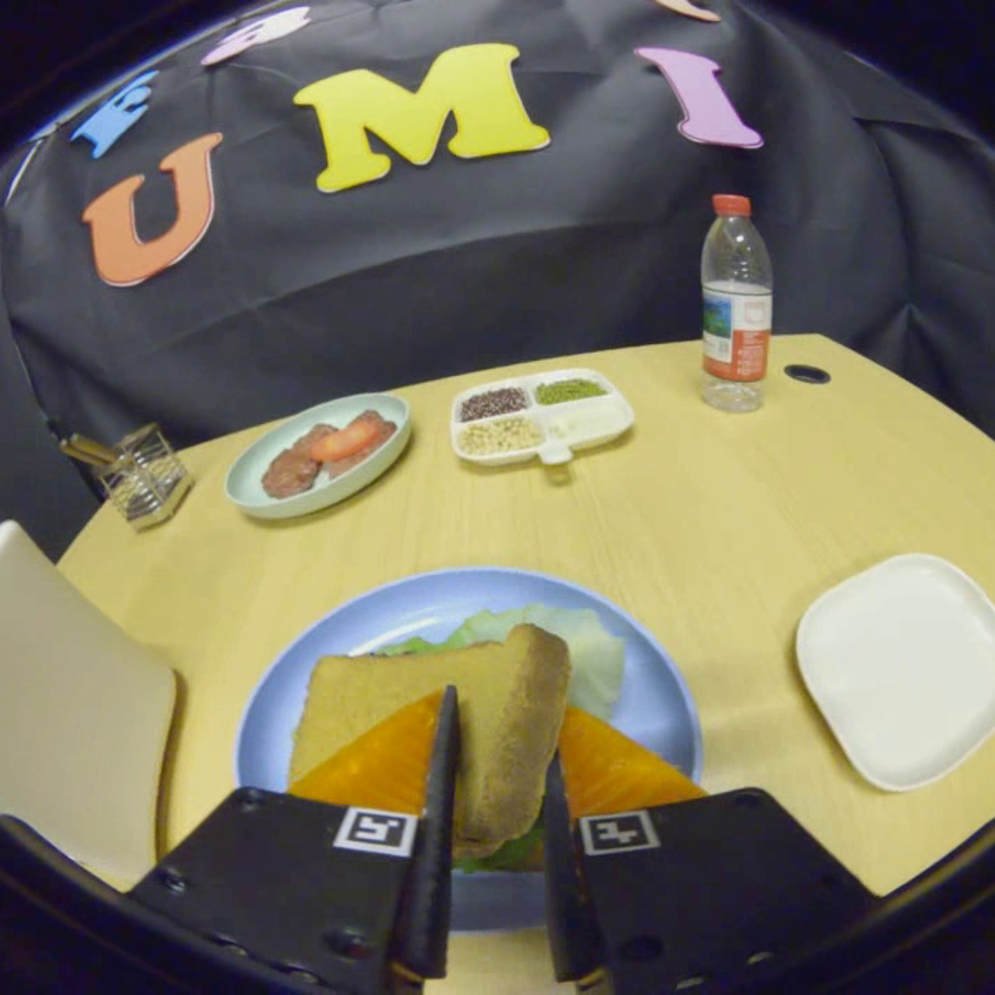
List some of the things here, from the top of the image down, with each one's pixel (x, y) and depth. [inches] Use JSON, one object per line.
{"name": "clear plastic bottle", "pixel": [735, 263], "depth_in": 10.4}
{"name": "white divided tray", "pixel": [550, 434], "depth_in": 14.0}
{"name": "green lettuce", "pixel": [596, 655], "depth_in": 6.6}
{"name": "blue plate", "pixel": [655, 708], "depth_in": 6.0}

